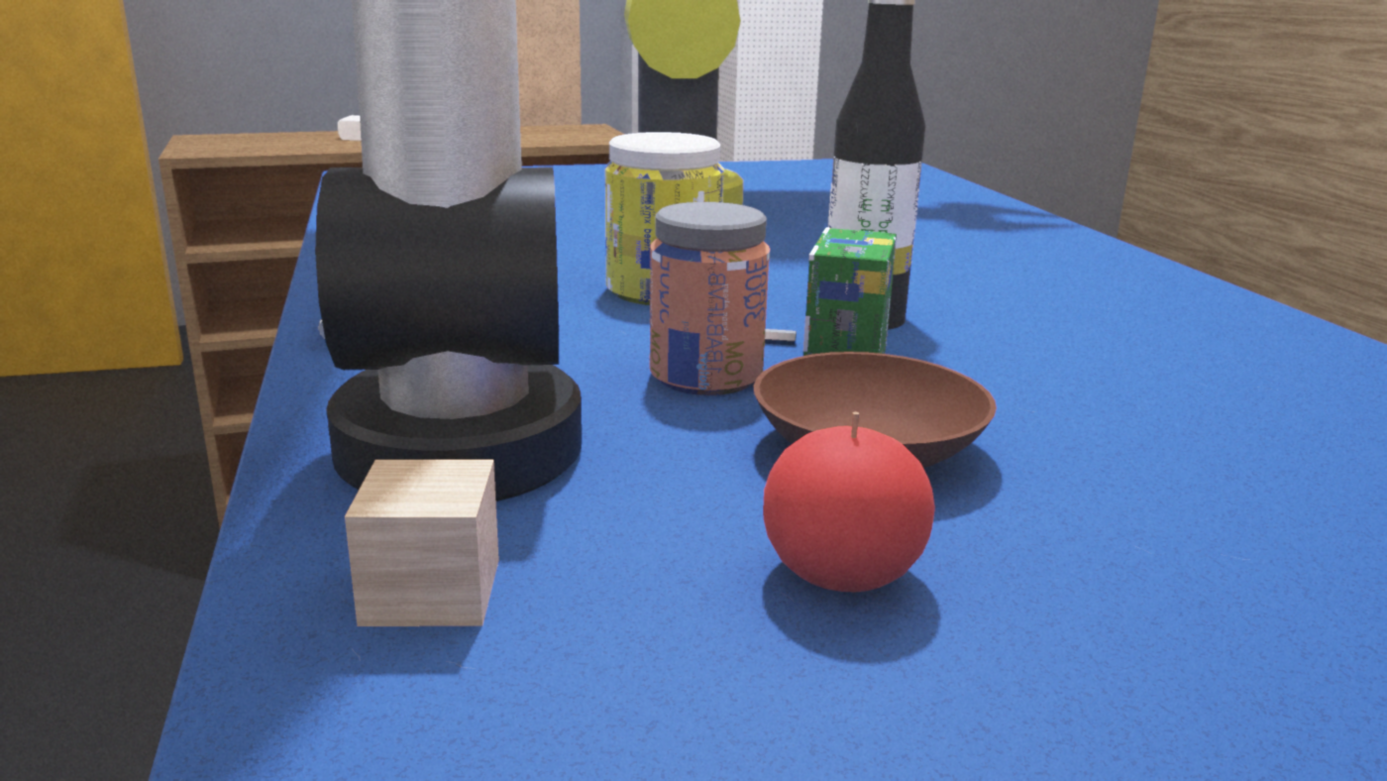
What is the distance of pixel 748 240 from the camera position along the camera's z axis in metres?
0.590

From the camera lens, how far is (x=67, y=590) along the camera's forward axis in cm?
182.5

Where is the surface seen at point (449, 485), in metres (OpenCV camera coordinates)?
(-0.094, 0.036, 0.407)

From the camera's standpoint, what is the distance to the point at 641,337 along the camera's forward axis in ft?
2.341

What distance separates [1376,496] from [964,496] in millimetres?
206

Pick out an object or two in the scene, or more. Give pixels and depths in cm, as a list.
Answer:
- jar (708,297): 59.2 cm
- bowl (879,399): 59.2 cm

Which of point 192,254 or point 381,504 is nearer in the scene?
point 381,504

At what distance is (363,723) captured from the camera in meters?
0.350

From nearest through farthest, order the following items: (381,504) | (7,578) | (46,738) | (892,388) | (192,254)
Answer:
(381,504), (892,388), (46,738), (192,254), (7,578)

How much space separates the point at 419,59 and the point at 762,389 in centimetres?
23.2

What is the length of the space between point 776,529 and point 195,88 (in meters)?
2.995

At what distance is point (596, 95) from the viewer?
10.770ft

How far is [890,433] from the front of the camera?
0.567 m

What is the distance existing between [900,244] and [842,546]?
368mm

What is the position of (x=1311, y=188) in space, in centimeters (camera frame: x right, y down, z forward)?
(195.1, -63.7, 333.4)

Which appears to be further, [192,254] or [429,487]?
[192,254]

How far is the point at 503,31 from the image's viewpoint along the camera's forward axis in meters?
0.467

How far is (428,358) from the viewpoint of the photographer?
484mm
